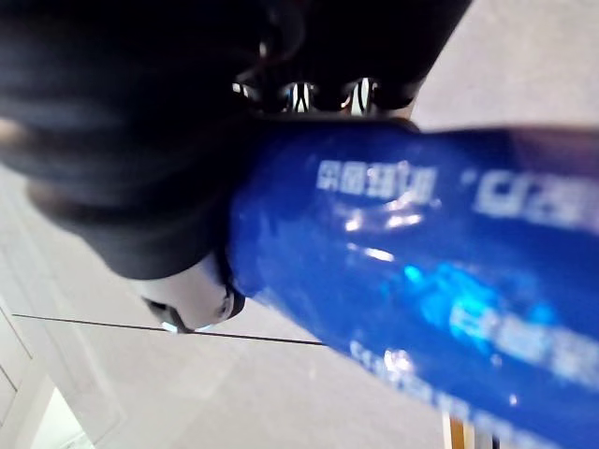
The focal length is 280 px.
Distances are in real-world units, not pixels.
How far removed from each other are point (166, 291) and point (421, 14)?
91 mm

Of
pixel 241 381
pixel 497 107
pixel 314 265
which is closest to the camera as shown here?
pixel 314 265

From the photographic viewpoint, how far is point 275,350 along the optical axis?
0.58 metres

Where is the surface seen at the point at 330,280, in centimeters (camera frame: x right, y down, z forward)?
(0.9, 1.0, 6.3)

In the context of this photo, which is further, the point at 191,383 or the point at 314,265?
the point at 191,383

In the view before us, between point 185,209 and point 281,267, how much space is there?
2.7 centimetres

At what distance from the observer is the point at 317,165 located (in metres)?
0.06

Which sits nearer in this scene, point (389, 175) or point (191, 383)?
point (389, 175)

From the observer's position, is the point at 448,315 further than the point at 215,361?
No

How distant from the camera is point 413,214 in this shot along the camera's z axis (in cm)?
5.2

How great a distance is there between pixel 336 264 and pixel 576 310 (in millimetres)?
38

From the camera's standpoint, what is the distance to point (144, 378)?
78.7 cm

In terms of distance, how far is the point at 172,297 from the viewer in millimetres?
82

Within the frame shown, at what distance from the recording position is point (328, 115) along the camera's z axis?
2.74 inches

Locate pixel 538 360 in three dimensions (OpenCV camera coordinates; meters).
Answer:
(0.038, 0.019, 0.043)

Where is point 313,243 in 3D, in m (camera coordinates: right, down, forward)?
(0.005, 0.002, 0.064)

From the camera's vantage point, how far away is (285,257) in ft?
0.23

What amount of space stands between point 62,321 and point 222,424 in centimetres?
57.4

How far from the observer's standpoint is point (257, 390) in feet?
2.08

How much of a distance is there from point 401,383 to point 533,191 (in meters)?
0.04

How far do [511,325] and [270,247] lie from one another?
0.05 meters

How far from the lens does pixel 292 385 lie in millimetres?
588

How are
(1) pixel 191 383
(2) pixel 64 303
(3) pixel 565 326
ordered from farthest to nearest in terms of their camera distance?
(2) pixel 64 303, (1) pixel 191 383, (3) pixel 565 326
